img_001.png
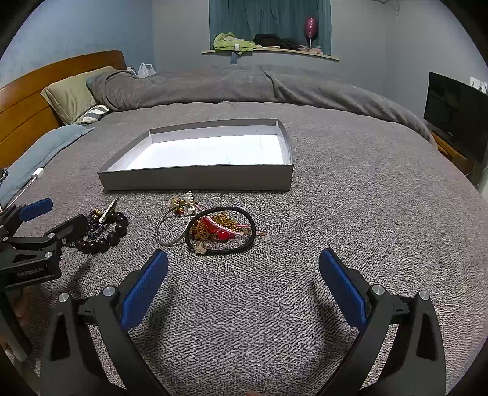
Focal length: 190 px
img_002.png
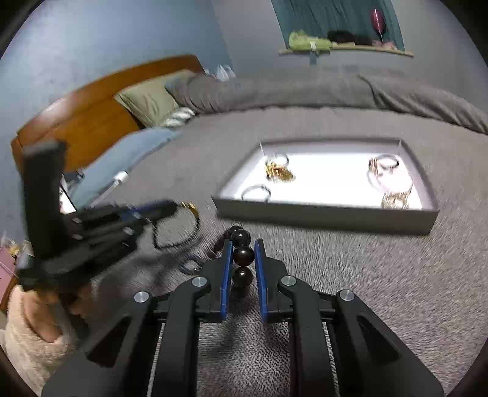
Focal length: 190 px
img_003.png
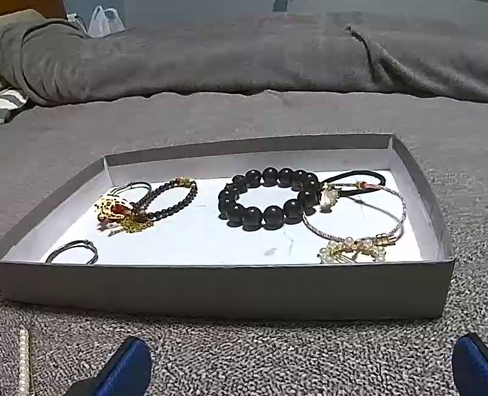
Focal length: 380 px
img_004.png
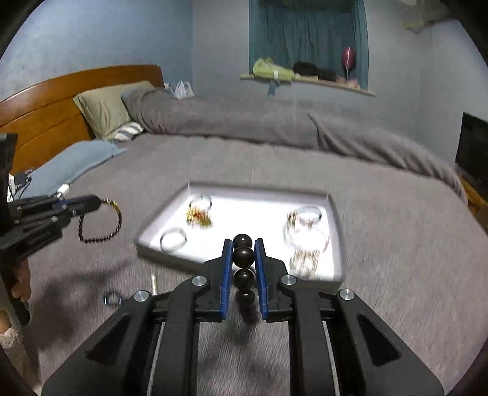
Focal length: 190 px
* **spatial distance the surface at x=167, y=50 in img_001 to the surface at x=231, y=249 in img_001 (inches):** 102.0
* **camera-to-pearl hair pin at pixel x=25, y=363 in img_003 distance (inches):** 6.7
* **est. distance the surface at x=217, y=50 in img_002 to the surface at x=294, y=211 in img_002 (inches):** 92.1
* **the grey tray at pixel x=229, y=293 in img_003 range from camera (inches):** 7.0
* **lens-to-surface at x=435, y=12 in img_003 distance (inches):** 70.6
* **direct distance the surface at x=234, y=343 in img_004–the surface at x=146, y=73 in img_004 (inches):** 72.9
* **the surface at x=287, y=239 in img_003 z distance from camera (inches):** 9.7
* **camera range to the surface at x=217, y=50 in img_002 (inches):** 66.3
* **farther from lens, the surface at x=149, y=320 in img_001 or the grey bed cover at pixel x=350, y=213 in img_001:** grey bed cover at pixel x=350, y=213 in img_001
